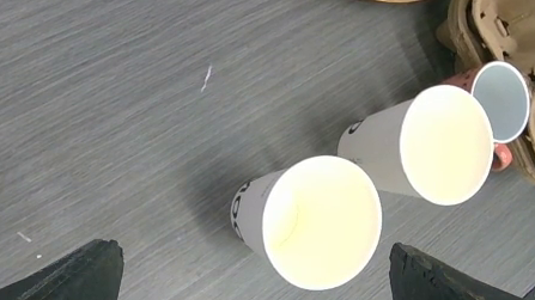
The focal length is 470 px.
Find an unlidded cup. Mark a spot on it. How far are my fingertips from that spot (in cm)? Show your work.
Where the fingertips would meet: at (253, 251), depth ≈ 14.9 cm
Unlidded cup: at (424, 148), depth ≈ 37.9 cm
Forward = object depth - fingertip depth = 37.9 - 14.9 = 23.0 cm
Right of the fingertips ≈ 13.3 cm
Down from the fingertips ≈ -5.5 cm
Total distance = √(forward² + right² + down²) = √(23.0² + 13.3² + (-5.5)²) = 27.1 cm
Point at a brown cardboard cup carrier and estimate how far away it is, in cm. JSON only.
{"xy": [506, 17], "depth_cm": 46.5}
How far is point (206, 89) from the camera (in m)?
0.390
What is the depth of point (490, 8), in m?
0.466
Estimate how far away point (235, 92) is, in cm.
39.9
